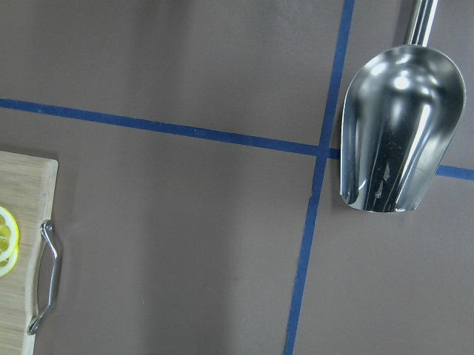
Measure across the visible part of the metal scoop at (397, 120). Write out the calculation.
True span ~ 18.8 cm
Opposite edges: (366, 210), (433, 19)
Apparent span = sqrt((433 - 366)**2 + (210 - 19)**2) = 202 px
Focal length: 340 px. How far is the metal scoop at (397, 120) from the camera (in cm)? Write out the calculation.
Distance = focal length * true span / apparent span = 340 * 18.8 / 202 = 31.6 cm
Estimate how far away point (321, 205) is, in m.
0.334
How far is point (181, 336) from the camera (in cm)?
34.9
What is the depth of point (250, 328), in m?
0.344
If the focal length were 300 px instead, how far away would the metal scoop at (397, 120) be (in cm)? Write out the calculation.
Distance = focal length * true span / apparent span = 300 * 18.8 / 202 = 27.9 cm
